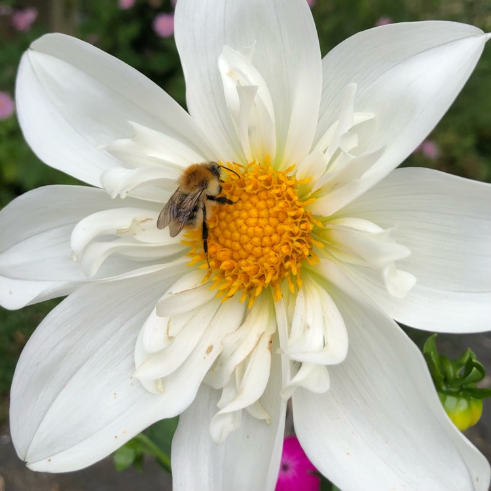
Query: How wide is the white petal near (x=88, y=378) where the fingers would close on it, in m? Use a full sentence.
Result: Width-wise, the white petal near (x=88, y=378) comes in at 0.025m.
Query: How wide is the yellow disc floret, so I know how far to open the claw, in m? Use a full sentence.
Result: Width-wise, the yellow disc floret comes in at 0.021m.
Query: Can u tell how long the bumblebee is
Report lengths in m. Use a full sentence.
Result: In real life, the bumblebee is about 0.014m long.
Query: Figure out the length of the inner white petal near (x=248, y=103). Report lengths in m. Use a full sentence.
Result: The longest measurement of the inner white petal near (x=248, y=103) is around 0.017m.
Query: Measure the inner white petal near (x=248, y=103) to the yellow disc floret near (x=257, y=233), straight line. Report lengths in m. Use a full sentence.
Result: From the inner white petal near (x=248, y=103) to the yellow disc floret near (x=257, y=233) it is 0.022m.
